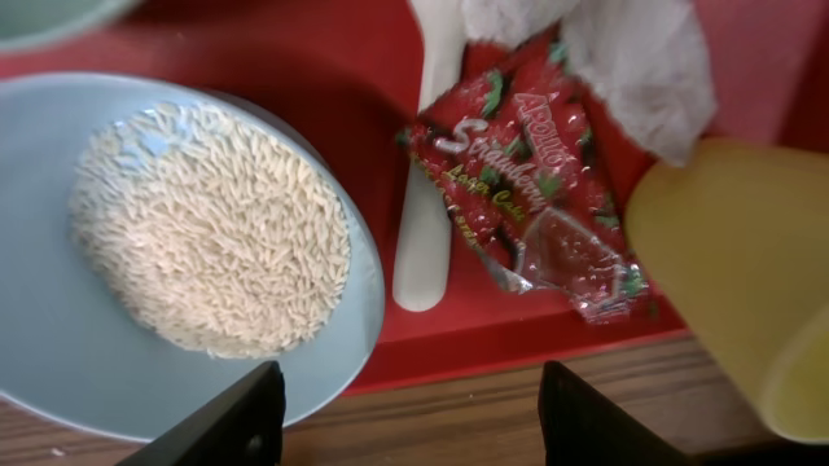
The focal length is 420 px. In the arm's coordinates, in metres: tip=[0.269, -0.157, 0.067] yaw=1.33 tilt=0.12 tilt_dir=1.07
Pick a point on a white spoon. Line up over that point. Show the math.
White spoon: pixel (428, 206)
Going straight down, the gripper lands at: (390, 230)
Gap right in the picture ≈ 0.014 m
Gap up in the picture ≈ 0.010 m
Picture right, in the arm's axes = (cos(yaw), sin(yaw)) = (cos(1.33), sin(1.33)) = (0.238, 0.971)
Picture up, in the arm's axes = (-sin(yaw), cos(yaw)) = (-0.971, 0.238)
Move = gap right × picture right + gap up × picture up = 0.014 × (0.238, 0.971) + 0.010 × (-0.971, 0.238) = (-0.006, 0.016) m
Target = tip + move = (0.269, -0.157) + (-0.006, 0.016) = (0.263, -0.141) m
Distance to move = √((-0.006)² + 0.016²) = 0.017 m
Lined up to begin with (within 0.02 m)? 0.017 < 0.02, so yes
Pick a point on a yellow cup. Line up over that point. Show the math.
Yellow cup: pixel (738, 271)
Going straight down, the gripper lands at: (390, 230)
Gap right in the picture ≈ 0.094 m
Gap up in the picture ≈ 0.012 m (measured parallel to the ground, though from here the point appears below the landing spot)
Picture right, in the arm's axes = (cos(yaw), sin(yaw)) = (cos(1.33), sin(1.33)) = (0.238, 0.971)
Picture up, in the arm's axes = (-sin(yaw), cos(yaw)) = (-0.971, 0.238)
Move = gap right × picture right + gap up × picture up = 0.094 × (0.238, 0.971) + 0.012 × (-0.971, 0.238) = (0.011, 0.094) m
Target = tip + move = (0.269, -0.157) + (0.011, 0.094) = (0.280, -0.063) m
Distance to move = √(0.011² + 0.094²) = 0.095 m
Lined up to begin with (within 0.02 m)? 0.095 ≥ 0.02, so no
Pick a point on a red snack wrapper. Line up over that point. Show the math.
Red snack wrapper: pixel (526, 194)
Going straight down, the gripper lands at: (390, 230)
Gap right in the picture ≈ 0.048 m
Gap up in the picture ≈ 0.017 m
Picture right, in the arm's axes = (cos(yaw), sin(yaw)) = (cos(1.33), sin(1.33)) = (0.238, 0.971)
Picture up, in the arm's axes = (-sin(yaw), cos(yaw)) = (-0.971, 0.238)
Move = gap right × picture right + gap up × picture up = 0.048 × (0.238, 0.971) + 0.017 × (-0.971, 0.238) = (-0.005, 0.051) m
Target = tip + move = (0.269, -0.157) + (-0.005, 0.051) = (0.264, -0.106) m
Distance to move = √((-0.005)² + 0.051²) = 0.051 m
Lined up to begin with (within 0.02 m)? 0.051 ≥ 0.02, so no
